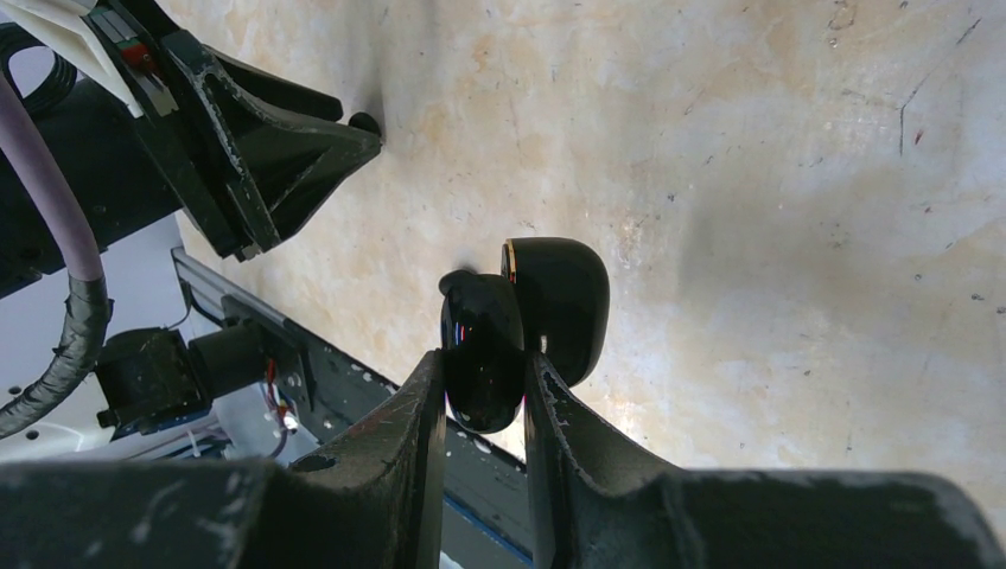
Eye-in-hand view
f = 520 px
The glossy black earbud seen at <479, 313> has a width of 2.0 centimeters.
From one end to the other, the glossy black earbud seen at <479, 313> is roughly 4.1 centimeters.
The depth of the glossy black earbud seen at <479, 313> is 12.5 centimeters.
